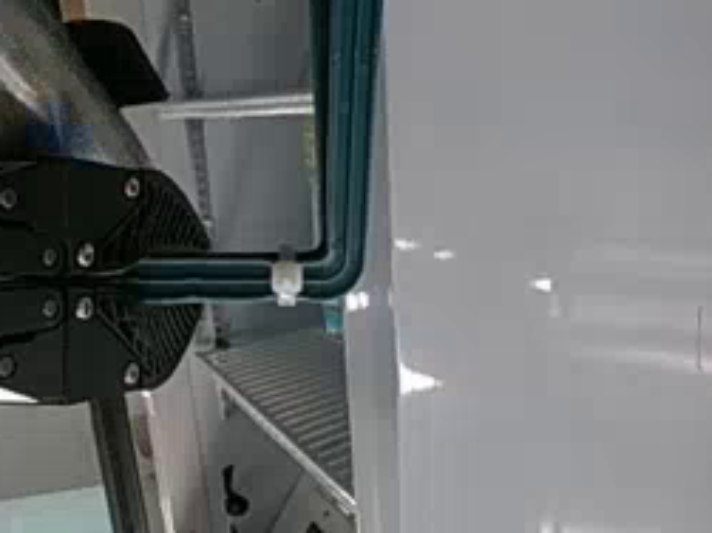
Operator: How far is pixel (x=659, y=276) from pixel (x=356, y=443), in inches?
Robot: 8.6 in
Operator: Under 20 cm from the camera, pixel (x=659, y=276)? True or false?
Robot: false
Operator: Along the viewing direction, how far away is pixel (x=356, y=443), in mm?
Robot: 302 mm
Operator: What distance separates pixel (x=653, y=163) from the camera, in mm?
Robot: 348 mm
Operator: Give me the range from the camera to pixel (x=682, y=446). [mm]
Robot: 431 mm
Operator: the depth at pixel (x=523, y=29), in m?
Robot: 0.280 m
